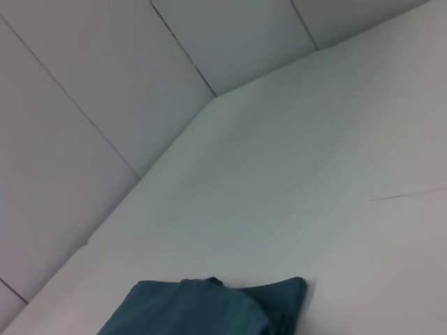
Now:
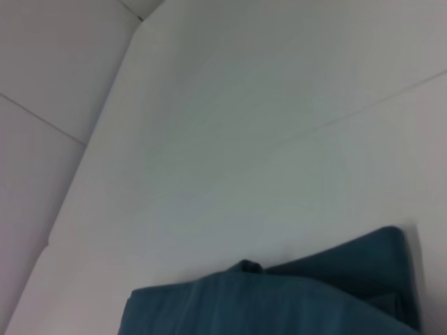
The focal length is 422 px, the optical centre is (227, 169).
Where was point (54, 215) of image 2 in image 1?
[99, 225]
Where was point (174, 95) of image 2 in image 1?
[216, 160]
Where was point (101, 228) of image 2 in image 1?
[131, 242]
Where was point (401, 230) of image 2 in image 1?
[305, 281]
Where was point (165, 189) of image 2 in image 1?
[185, 225]
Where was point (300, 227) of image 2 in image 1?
[257, 269]
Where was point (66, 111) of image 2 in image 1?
[134, 149]
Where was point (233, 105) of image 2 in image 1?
[251, 180]
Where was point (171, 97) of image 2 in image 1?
[213, 161]
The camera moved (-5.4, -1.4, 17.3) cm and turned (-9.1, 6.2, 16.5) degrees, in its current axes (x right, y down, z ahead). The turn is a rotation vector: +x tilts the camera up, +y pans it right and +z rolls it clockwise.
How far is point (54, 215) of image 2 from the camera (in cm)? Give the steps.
Match in image 1: (99, 225)
Lens distortion: small
Corrected for the turn = (99, 225) rotated by (9.1, -6.2, -16.5) degrees = (63, 201)
Disparity in y = 201 - 215 = -14 px
Pixels from centre = 201 - 169 = 32 px
Depth = (focal length · move down - pixels from centre · move ahead) / disparity = (422 · (-1.4) - 32 · 17.3) / (-14) = (-590.8 - 553.6) / (-14) = -1144.4 / (-14) = 81.7 cm
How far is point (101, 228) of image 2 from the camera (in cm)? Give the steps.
Match in image 1: (131, 242)
Lens distortion: small
Corrected for the turn = (131, 242) rotated by (9.1, -6.2, -16.5) degrees = (100, 207)
Disparity in y = 207 - 228 = -21 px
Pixels from centre = 207 - 169 = 38 px
Depth = (focal length · move down - pixels from centre · move ahead) / disparity = (422 · (-1.4) - 38 · 17.3) / (-21) = (-590.8 - 657.4) / (-21) = -1248.2 / (-21) = 59.4 cm
